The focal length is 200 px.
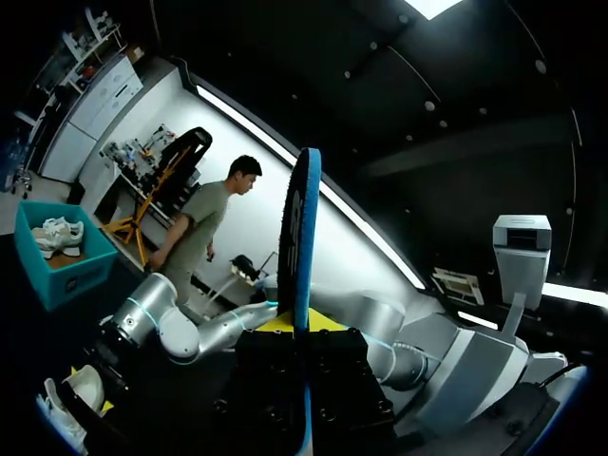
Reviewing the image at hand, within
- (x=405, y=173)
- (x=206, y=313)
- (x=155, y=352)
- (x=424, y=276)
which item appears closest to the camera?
(x=155, y=352)

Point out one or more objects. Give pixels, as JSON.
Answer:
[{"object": "insole", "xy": [302, 247]}]

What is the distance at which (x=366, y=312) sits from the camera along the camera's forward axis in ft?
1.07

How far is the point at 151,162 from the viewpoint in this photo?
238.8 cm

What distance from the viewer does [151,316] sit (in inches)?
12.53

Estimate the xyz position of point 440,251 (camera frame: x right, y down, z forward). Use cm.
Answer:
(282.3, 37.3, 341.7)

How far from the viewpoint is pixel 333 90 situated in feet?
6.95

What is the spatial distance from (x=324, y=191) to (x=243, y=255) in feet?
5.34

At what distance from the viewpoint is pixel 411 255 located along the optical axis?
145.90 inches

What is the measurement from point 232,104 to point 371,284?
4.06 meters

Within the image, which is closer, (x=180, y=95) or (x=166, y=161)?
(x=166, y=161)

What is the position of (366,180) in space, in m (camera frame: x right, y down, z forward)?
(1.041, -0.870, 3.104)

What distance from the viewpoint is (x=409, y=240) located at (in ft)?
11.99

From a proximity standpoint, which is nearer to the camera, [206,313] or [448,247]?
[206,313]

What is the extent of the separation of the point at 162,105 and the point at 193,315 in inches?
141.55

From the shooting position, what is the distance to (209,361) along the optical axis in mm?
593

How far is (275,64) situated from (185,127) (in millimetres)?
1756

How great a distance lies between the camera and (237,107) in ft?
8.15
